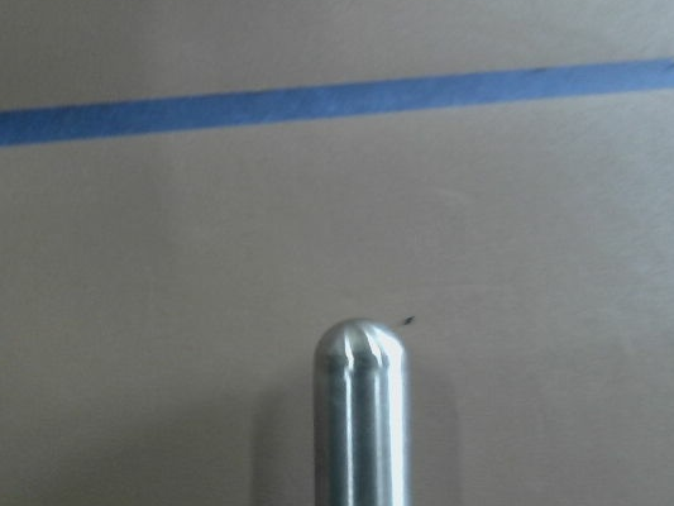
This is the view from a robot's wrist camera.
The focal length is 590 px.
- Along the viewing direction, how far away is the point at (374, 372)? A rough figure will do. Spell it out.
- sixteen centimetres
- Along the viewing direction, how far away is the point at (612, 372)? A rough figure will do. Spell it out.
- eighteen centimetres
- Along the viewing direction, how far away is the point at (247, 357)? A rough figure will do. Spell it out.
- sixteen centimetres
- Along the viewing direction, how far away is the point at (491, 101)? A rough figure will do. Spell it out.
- eighteen centimetres
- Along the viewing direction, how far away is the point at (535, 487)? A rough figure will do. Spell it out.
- seventeen centimetres
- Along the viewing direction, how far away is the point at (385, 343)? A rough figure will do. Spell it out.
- seventeen centimetres
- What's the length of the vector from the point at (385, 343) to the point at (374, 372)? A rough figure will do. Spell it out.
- one centimetre
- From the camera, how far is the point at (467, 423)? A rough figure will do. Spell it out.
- seventeen centimetres
